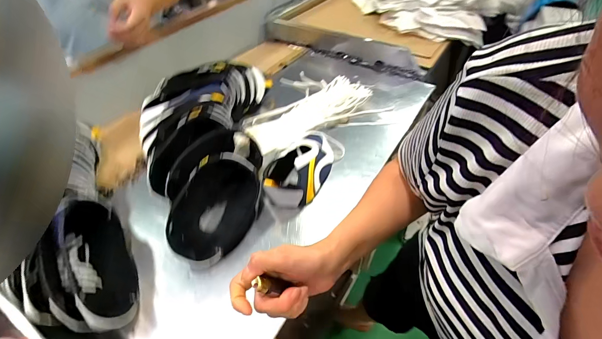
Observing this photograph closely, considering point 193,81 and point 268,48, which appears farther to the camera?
point 268,48

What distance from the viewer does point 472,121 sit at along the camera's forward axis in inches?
8.98

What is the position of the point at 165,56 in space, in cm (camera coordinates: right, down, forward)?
(-63.0, -52.8, 139.3)

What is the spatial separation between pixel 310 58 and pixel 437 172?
92.2 cm

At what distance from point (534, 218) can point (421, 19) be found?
3.786ft

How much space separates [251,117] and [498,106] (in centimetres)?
72.0

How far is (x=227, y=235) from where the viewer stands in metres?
0.602

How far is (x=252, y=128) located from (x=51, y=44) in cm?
71.4

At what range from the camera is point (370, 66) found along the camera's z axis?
3.451 feet

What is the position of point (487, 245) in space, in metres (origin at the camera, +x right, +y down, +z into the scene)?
(0.132, 0.054, 0.212)

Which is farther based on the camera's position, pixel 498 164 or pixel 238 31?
pixel 238 31

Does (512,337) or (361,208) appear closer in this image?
(512,337)

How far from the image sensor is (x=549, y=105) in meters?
0.186

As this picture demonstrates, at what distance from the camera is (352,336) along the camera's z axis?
118.9 cm

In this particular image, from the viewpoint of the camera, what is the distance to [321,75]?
1.077 m

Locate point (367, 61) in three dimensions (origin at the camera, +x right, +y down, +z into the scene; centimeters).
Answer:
(23.4, -38.3, 105.5)

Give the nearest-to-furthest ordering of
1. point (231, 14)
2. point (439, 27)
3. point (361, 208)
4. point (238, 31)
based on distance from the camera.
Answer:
1. point (361, 208)
2. point (439, 27)
3. point (231, 14)
4. point (238, 31)

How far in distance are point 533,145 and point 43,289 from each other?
599 millimetres

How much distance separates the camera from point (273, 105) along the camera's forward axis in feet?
3.068

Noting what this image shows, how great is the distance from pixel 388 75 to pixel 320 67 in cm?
24.1

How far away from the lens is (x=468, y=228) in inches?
8.77

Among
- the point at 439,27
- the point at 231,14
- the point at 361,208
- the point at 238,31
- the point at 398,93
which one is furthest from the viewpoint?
the point at 238,31

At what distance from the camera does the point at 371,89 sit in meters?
0.956
